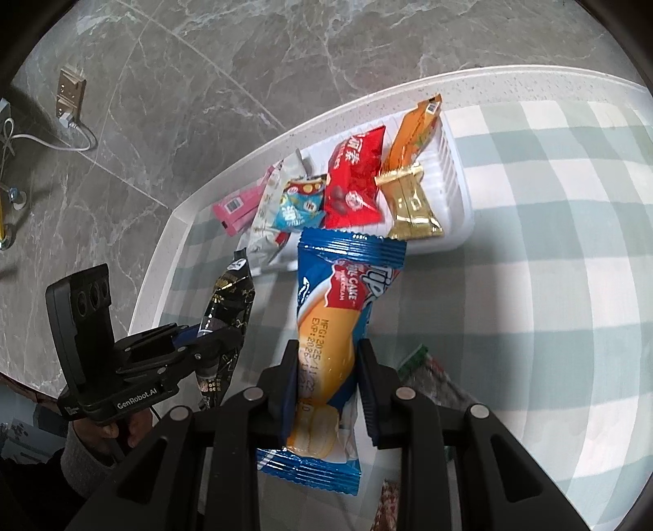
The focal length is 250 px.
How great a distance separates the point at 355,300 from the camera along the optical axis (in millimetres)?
110

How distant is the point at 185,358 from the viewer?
149mm

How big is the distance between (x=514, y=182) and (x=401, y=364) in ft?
0.616

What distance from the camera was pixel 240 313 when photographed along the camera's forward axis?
7.56 inches

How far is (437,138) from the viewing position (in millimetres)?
224

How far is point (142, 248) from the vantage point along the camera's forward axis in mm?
523

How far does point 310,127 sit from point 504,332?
0.329 meters

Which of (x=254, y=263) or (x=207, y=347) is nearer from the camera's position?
(x=207, y=347)

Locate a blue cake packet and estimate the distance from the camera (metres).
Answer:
(339, 327), 0.104 metres

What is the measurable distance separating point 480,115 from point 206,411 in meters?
0.344

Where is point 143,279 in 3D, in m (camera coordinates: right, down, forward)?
(-0.479, 0.000, 0.524)

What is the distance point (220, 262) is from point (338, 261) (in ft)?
1.083

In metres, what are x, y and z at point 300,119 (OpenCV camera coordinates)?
(-0.039, -0.228, 0.303)

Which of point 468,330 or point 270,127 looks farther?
point 270,127

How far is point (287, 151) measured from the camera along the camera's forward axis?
0.350 m

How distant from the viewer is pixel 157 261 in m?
0.547

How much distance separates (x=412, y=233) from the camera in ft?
0.620

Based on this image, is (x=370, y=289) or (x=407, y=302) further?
(x=407, y=302)

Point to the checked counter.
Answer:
(551, 245)

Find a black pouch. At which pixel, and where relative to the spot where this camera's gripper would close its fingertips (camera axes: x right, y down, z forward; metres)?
(229, 294), offset (-0.079, -0.024, 0.059)
